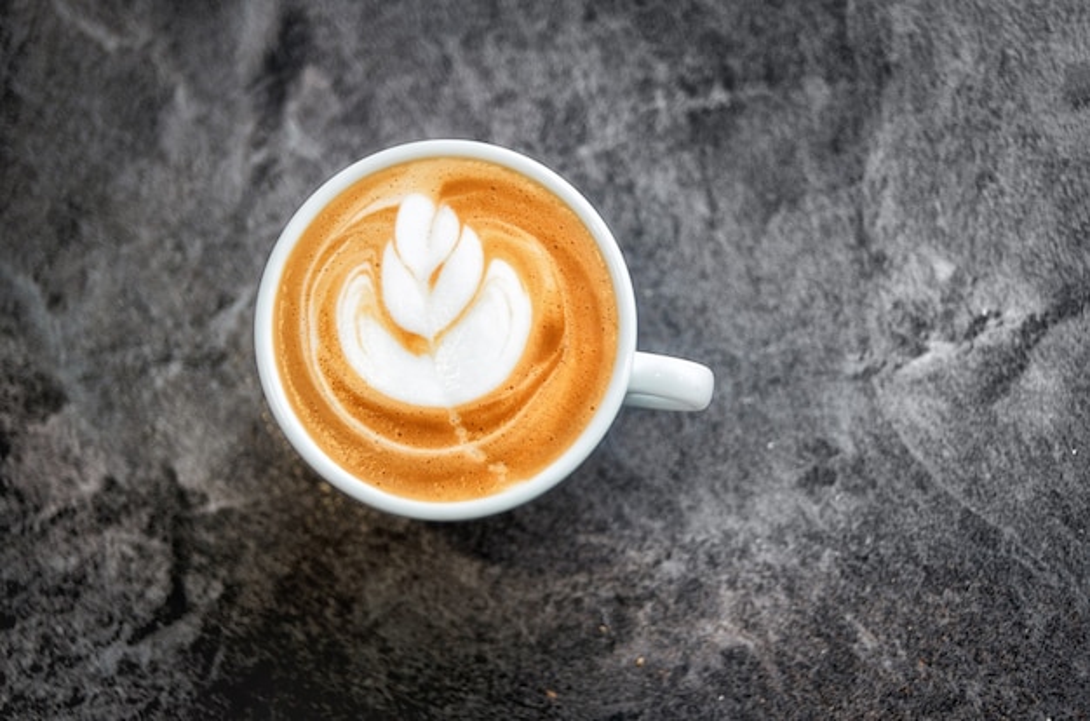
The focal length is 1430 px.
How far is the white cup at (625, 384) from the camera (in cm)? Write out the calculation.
Opposite edges: (276, 425), (618, 242)
Actual size: about 9.6 cm
Size in pixels = sqrt((618 - 276)^2 + (425 - 242)^2) = 388 px
Depth = focal length * actual size / size in pixels = 1430 * 9.6 / 388 = 35.4 cm
